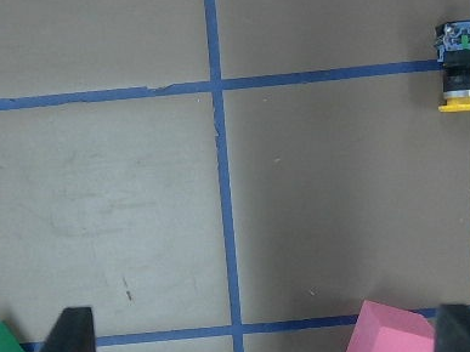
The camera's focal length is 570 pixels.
From the camera's own point of view, is the pink cube near (392, 340) toward its left or right?
right
If you had to nudge the pink cube near (392, 340) into the gripper's reach, which direction, right or left, in the camera frame would you nudge it?
left
